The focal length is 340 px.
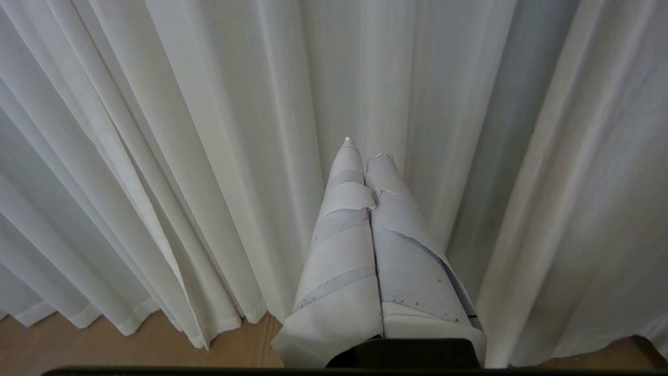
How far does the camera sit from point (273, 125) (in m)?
0.680

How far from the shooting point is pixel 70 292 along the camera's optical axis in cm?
116.0

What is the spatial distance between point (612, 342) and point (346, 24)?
1275mm

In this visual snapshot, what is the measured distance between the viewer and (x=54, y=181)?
0.817m

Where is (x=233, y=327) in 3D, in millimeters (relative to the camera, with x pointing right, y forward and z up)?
(-372, 1233, -488)

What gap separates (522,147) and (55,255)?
48.76 inches

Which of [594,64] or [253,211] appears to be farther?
[253,211]

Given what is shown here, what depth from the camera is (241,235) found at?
91.8 centimetres

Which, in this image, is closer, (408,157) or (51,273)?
(408,157)

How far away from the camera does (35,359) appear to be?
4.026 feet

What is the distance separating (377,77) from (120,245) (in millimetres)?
754

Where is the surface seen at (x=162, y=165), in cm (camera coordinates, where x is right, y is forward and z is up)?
(-38.8, 75.5, 6.3)

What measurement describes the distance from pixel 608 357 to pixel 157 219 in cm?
140.7

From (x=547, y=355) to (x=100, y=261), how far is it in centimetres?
146.1

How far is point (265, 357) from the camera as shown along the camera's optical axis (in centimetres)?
116.5

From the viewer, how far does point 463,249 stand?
95.5 cm

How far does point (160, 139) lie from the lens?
692 mm

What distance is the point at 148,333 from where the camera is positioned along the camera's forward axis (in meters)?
1.244

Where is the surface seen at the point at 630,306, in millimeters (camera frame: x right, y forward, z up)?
(831, 956, -318)

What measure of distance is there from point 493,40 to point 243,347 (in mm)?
1179
